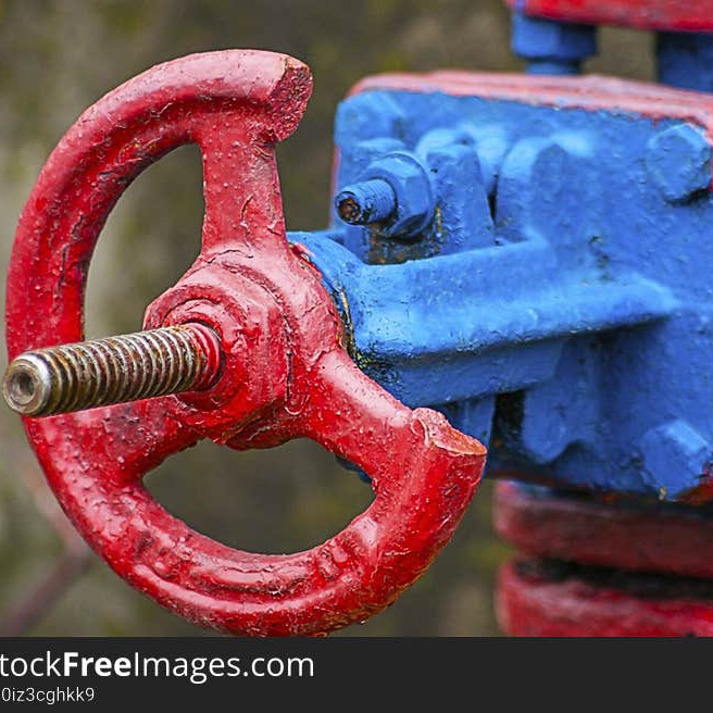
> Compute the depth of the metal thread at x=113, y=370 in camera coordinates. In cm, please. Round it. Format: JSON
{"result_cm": 87}
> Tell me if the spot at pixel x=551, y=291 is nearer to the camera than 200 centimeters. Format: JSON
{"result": true}
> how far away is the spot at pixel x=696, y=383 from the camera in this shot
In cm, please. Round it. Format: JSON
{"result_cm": 102}
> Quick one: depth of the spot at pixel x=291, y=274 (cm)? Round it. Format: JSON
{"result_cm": 92}
